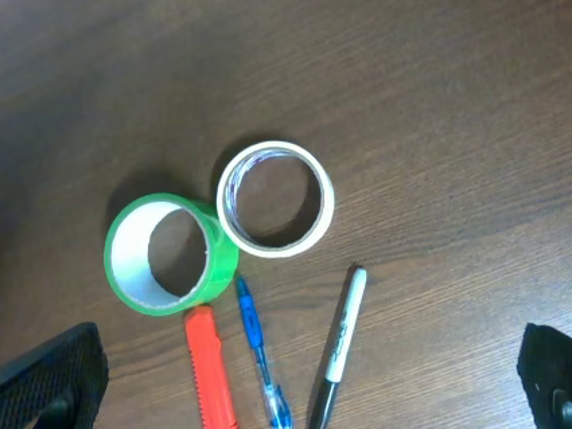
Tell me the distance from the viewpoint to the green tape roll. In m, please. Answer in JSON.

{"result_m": 0.339}

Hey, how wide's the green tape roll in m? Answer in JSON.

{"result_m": 0.091}

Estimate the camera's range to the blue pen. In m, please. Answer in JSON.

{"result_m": 0.337}

